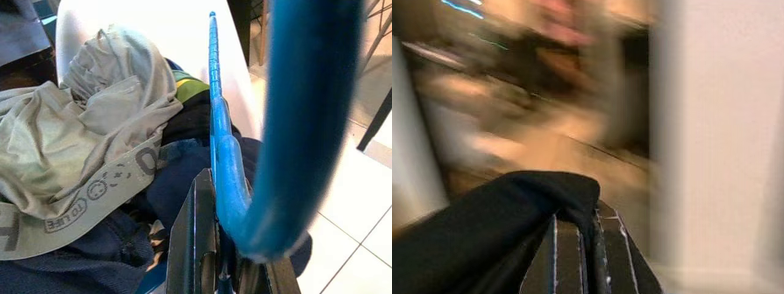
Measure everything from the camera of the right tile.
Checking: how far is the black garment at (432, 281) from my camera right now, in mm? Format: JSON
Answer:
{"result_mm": 91}
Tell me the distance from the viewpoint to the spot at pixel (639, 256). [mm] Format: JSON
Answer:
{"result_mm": 81}
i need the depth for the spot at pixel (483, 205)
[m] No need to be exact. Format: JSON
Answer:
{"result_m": 0.10}
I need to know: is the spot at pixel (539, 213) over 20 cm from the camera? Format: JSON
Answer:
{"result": false}
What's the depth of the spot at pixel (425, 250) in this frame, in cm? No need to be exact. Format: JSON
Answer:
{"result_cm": 10}
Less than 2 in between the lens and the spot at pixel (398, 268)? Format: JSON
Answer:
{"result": false}
